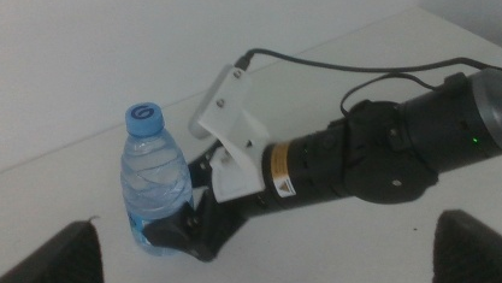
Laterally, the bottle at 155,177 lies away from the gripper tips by 9 centimetres left.
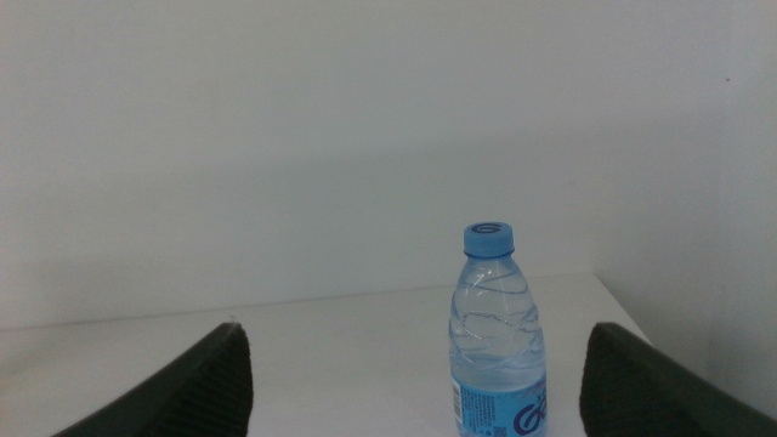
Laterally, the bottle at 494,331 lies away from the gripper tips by 6 centimetres right.
